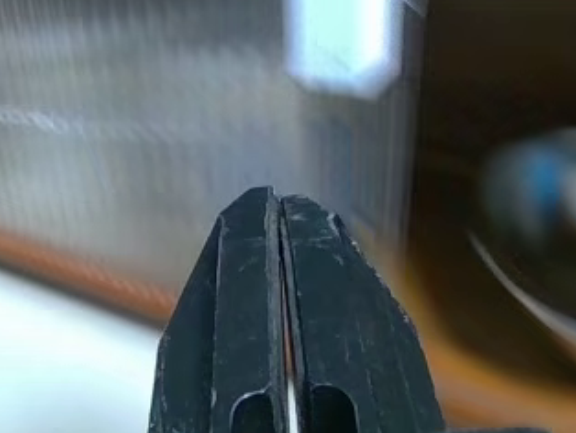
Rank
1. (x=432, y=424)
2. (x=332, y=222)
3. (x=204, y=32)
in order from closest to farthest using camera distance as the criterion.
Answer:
(x=432, y=424)
(x=332, y=222)
(x=204, y=32)

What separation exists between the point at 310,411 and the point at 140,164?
0.21 m

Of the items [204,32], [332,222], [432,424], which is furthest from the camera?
[204,32]

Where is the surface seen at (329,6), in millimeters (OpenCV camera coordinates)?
(11, -57, 193)

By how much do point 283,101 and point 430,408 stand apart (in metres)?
0.17

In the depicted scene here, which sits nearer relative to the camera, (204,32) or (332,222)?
(332,222)

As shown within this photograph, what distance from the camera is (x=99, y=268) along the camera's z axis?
0.30 metres

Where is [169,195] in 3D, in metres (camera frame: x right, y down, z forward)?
(-0.045, -0.008, 0.271)

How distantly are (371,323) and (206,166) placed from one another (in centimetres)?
18.4

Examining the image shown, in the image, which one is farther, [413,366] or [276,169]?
[276,169]

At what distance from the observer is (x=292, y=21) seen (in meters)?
0.21

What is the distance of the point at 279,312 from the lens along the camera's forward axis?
83mm

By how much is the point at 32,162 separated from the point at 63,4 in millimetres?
77

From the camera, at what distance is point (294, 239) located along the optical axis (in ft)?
0.31

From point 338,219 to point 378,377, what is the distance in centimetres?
3.0

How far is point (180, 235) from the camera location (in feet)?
0.91

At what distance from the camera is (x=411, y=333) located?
79mm

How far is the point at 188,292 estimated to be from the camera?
86 millimetres

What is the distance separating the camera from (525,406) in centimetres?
24.3

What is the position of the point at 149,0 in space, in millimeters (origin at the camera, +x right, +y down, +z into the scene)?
(-46, -72, 232)

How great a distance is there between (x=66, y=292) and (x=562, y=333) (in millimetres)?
183

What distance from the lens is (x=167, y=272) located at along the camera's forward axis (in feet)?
0.95
